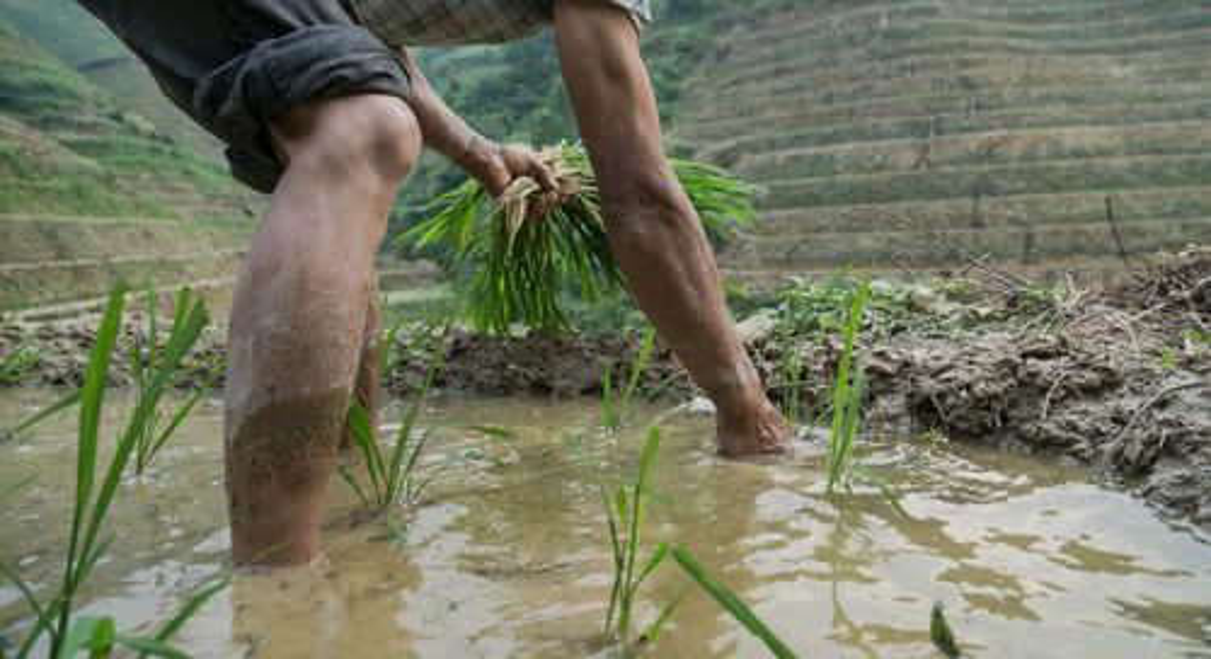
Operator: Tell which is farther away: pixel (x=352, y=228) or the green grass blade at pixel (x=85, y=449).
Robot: pixel (x=352, y=228)
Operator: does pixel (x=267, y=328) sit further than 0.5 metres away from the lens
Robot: Yes.
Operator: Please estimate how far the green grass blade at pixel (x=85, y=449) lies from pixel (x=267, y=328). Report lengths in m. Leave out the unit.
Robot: 0.21
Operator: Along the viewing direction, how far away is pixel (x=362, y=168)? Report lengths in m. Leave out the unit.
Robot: 0.80
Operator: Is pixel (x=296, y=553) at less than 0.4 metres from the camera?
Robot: No.
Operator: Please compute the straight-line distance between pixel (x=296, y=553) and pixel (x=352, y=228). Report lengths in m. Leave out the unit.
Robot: 0.26
